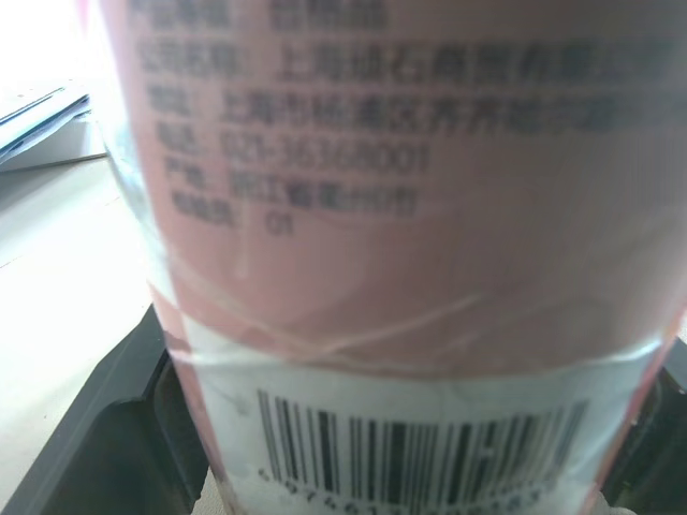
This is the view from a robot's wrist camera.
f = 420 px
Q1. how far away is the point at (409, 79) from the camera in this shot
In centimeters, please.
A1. It's roughly 3.8 centimeters from the lens.

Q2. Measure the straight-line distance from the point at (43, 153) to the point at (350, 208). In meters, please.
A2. Just about 0.285 meters.

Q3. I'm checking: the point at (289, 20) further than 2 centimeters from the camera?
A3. yep

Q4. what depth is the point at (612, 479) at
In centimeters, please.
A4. The point at (612, 479) sits about 6.4 centimeters away.

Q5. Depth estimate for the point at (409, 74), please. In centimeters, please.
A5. Maybe 3.8 centimeters.

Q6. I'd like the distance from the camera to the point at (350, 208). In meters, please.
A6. Approximately 0.043 meters.

